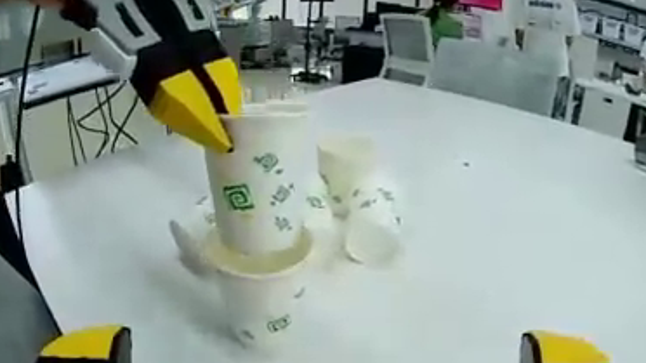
Prompt: Give me the depth of the white paper cup at pixel x=374, y=231.
Response: 0.340 m.

Prompt: The length of the white paper cup at pixel x=374, y=231 is what?
Response: 0.084 m.

Prompt: Does the white paper cup at pixel x=374, y=231 measure less than 0.03 m from side to side?
Response: No.

